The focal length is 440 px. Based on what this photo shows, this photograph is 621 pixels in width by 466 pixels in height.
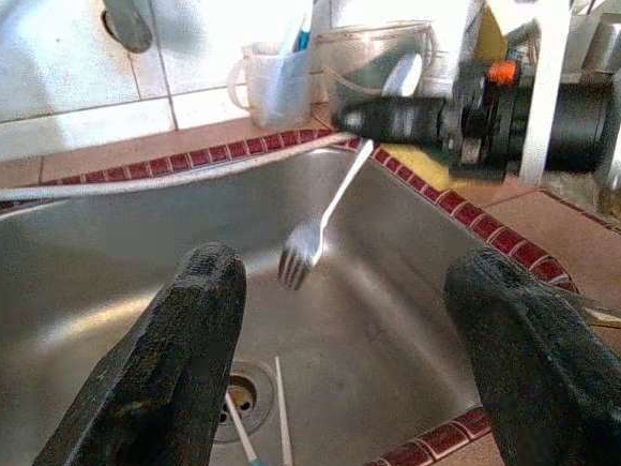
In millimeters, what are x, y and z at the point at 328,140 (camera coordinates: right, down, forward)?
(18, -94, 438)

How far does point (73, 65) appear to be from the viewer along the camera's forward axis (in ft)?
1.327

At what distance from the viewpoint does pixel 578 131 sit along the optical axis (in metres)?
0.194

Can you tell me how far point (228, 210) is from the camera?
1.484 ft

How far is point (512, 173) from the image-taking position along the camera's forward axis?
215 mm

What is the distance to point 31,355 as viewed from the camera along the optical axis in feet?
1.299

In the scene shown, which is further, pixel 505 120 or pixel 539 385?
pixel 505 120

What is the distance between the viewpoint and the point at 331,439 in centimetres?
35.6

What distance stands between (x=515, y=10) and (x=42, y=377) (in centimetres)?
45.8

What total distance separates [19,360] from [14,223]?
0.125m

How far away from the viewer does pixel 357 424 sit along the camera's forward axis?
14.46 inches

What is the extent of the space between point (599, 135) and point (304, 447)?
303 mm

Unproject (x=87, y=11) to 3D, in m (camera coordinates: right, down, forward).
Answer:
(-0.200, -0.199, 0.387)

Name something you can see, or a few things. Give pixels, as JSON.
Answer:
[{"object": "fork", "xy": [317, 228]}]

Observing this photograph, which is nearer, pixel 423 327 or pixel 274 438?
pixel 274 438

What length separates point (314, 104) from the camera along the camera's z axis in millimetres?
466

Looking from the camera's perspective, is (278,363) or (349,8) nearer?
(278,363)
